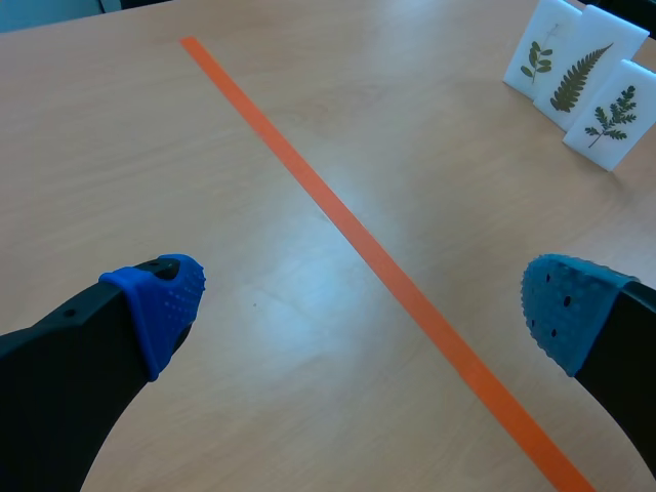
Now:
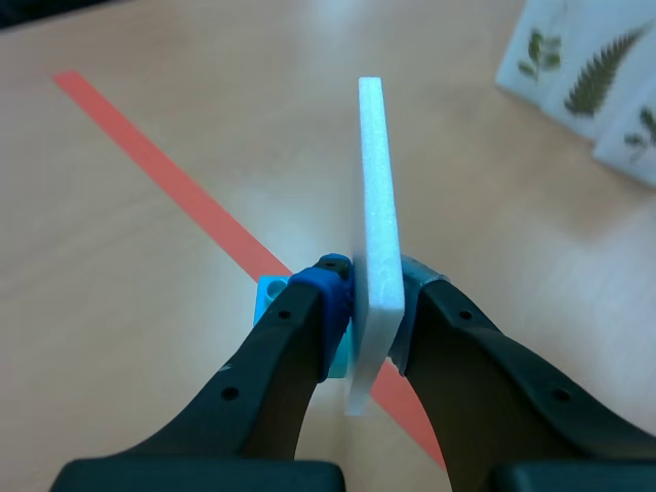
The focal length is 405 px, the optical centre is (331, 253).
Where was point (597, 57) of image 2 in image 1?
[574, 65]
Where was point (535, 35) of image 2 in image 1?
[534, 45]
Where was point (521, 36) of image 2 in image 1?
[524, 46]
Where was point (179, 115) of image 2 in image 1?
[263, 74]
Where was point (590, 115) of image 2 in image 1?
[567, 109]
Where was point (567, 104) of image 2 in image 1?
[552, 99]
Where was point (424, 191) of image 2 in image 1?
[424, 144]
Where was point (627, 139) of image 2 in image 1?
[587, 129]
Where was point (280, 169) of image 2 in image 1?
[326, 118]
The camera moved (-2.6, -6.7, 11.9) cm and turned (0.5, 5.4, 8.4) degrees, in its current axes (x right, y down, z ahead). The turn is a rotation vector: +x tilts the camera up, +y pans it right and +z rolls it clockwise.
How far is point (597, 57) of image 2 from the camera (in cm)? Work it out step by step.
Match in image 1: (574, 65)
Lens distortion: small
Corrected for the turn = (574, 65) rotated by (-0.5, -5.4, -8.4) degrees = (496, 49)
Parallax in x = 496 − 597 = -101 px
Pixels from centre = 496 − 331 = 165 px
Depth = (focal length × move right − pixels from centre × move ahead) / parallax = (405 × (-2.6) − 165 × 11.9) / (-101) = (-1053 − 1963.5) / (-101) = -3016.5 / (-101) = 29.9 cm
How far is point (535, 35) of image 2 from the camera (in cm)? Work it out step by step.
Match in image 1: (534, 45)
Lens distortion: small
Corrected for the turn = (534, 45) rotated by (-0.5, -5.4, -8.4) degrees = (457, 34)
Parallax in x = 457 − 535 = -78 px
Pixels from centre = 457 − 331 = 126 px
Depth = (focal length × move right − pixels from centre × move ahead) / parallax = (405 × (-2.6) − 126 × 11.9) / (-78) = (-1053 − 1499.4) / (-78) = -2552.4 / (-78) = 32.7 cm
